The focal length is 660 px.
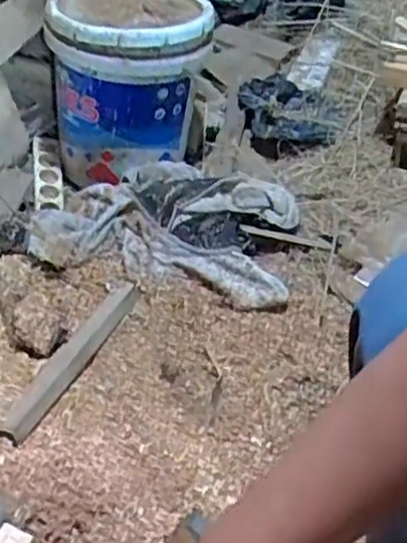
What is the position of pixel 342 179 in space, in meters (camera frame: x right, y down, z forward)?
(0.273, -0.182, 1.310)

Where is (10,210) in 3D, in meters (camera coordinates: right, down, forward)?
(-0.347, -0.109, 1.178)

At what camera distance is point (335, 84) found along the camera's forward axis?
1.52m

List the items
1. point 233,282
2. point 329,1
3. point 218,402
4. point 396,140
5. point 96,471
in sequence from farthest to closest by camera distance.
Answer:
point 329,1
point 396,140
point 233,282
point 218,402
point 96,471

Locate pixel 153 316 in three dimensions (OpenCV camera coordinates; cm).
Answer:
(-8.4, 7.4, 110.7)

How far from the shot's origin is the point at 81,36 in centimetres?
104.5

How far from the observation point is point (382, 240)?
109.9 cm

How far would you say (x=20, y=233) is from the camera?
1071 mm

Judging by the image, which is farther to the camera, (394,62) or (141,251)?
(394,62)

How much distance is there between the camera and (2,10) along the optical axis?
3.575 ft

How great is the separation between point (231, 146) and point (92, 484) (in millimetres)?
798

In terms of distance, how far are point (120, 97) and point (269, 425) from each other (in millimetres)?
604

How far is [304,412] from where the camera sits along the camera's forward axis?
1.00 m

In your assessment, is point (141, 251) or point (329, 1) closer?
point (141, 251)

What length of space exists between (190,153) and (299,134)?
23.2cm

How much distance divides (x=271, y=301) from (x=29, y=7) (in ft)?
2.25

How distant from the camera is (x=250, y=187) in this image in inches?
47.70

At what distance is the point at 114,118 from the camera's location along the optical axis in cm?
117.4

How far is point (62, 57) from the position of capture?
1.10 metres

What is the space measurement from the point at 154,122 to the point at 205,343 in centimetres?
42.7

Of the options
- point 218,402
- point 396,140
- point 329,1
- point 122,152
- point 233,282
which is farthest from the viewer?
point 329,1

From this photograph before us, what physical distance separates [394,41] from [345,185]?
294 mm

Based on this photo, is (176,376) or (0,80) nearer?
(176,376)
